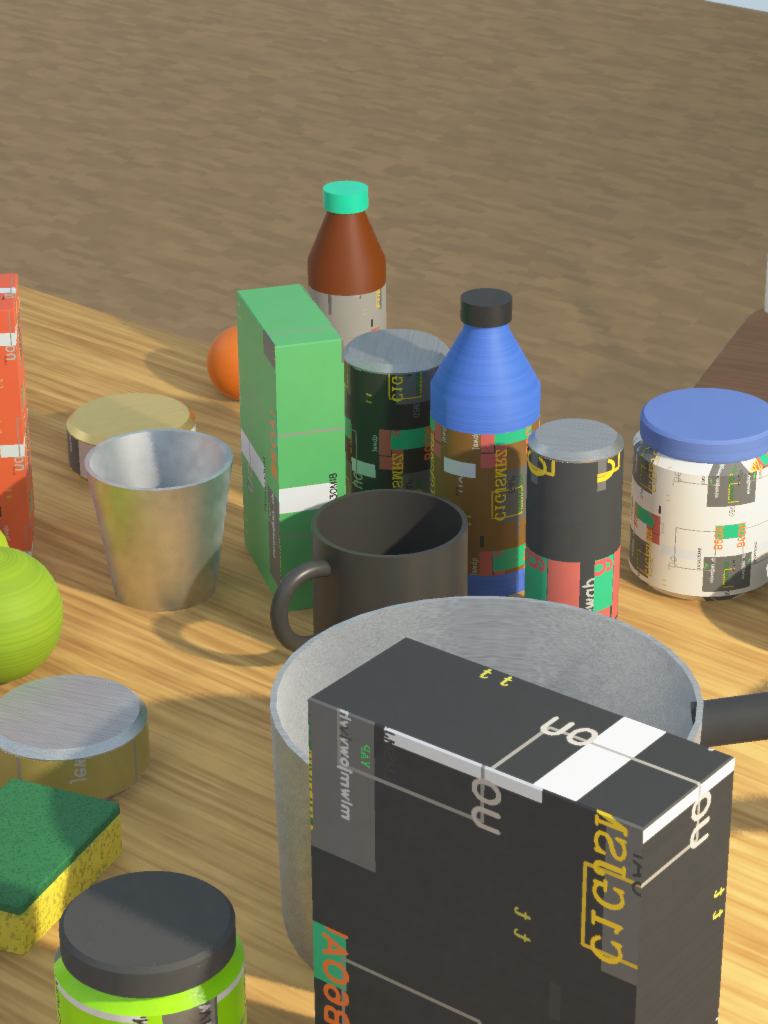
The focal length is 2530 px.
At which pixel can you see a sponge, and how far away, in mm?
[49, 856], 1205 mm

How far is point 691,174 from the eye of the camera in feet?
16.96

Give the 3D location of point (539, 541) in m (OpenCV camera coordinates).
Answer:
(0.086, 0.016, 1.397)

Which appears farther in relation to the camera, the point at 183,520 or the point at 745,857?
the point at 183,520

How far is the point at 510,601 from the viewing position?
1.25 m

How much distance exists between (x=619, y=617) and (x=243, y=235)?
3.45m

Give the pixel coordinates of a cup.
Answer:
(161, 523)

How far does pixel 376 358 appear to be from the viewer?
1521mm

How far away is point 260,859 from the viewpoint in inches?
49.38

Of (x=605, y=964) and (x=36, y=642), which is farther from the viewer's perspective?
(x=36, y=642)

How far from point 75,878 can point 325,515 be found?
0.997ft

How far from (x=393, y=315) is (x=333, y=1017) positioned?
136.47 inches

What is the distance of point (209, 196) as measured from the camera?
5.06 metres

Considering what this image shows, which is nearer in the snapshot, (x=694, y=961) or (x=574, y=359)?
(x=694, y=961)

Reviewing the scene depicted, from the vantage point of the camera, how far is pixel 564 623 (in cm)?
125.1

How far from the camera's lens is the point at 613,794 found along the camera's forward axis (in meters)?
0.92

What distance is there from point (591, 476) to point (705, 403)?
158 mm

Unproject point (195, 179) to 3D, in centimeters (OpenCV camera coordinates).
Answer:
(-38.5, -67.9, 516.1)

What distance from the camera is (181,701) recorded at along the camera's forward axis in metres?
1.40
